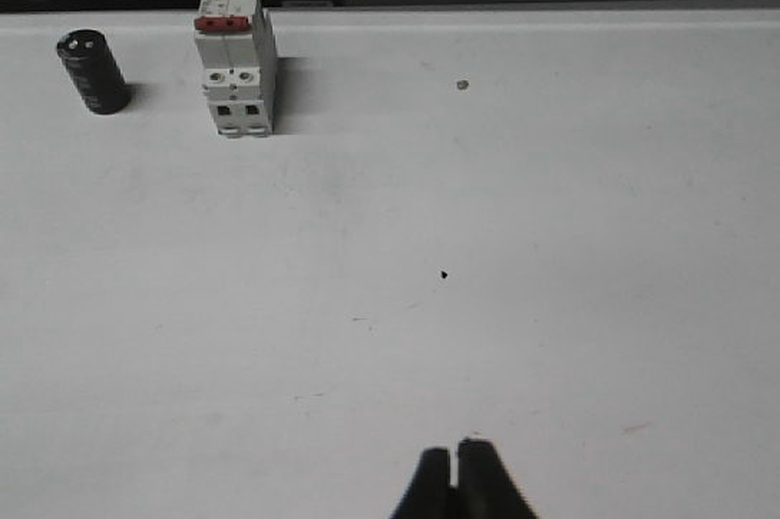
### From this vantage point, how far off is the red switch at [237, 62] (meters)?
From the viewpoint of this photo, the red switch at [237, 62] is 0.440 m away.

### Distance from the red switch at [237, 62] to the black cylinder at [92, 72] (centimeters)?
In the real scene, the black cylinder at [92, 72] and the red switch at [237, 62] are separated by 9.5 cm, point to point.

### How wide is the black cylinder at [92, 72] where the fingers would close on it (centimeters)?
The breadth of the black cylinder at [92, 72] is about 2.9 cm.

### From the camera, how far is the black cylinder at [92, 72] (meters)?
The black cylinder at [92, 72] has a depth from the camera of 0.450 m.

